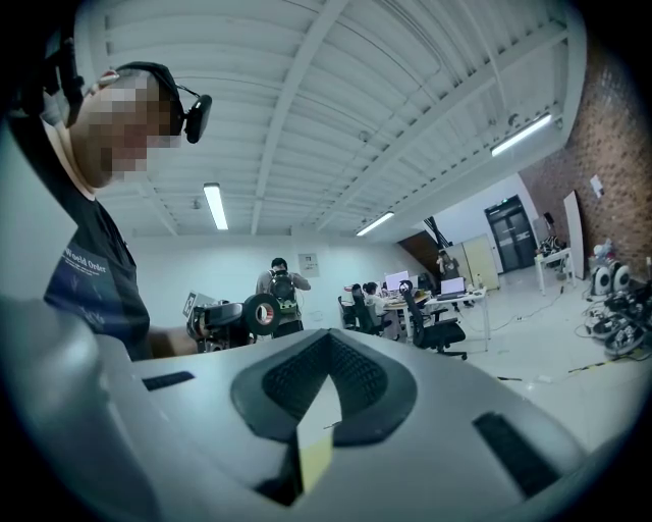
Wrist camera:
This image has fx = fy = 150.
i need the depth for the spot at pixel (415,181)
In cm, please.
263 centimeters.

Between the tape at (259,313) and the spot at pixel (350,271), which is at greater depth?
The spot at pixel (350,271).

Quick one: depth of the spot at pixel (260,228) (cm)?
344 centimeters.

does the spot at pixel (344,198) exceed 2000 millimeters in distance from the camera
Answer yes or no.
Yes.

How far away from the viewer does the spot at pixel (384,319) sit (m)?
2.38 meters.

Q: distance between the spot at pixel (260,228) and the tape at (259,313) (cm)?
363 centimeters.

